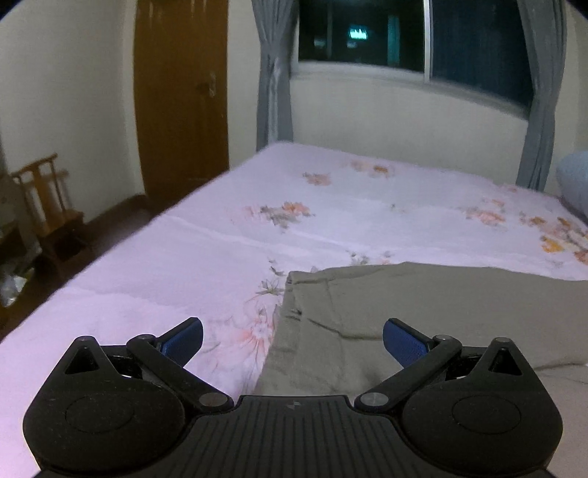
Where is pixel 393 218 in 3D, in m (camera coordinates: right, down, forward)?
(0.202, -0.074, 0.540)

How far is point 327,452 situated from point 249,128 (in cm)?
173.6

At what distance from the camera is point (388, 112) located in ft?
4.465

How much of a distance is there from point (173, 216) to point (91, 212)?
61.79 inches

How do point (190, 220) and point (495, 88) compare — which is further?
point (495, 88)

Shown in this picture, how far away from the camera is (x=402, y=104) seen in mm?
1323

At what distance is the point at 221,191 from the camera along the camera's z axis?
2.046ft

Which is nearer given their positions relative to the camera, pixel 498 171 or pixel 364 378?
pixel 364 378

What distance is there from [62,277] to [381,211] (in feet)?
4.899

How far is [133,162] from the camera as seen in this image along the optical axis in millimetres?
1824

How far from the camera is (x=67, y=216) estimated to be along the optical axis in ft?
3.699

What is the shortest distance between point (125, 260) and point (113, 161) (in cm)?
181.8

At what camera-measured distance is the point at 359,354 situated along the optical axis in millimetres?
246

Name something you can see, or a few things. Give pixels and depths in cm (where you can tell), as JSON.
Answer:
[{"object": "pink flowered bed sheet", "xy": [221, 235], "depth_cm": 45.3}, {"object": "wooden chair", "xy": [48, 205]}, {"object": "brown door", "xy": [182, 99], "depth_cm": 152.3}]

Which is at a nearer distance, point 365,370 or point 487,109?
point 365,370

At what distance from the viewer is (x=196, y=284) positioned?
346 mm

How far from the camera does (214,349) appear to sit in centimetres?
25.9

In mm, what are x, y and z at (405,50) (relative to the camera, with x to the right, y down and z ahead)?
(657, -1207, 1198)
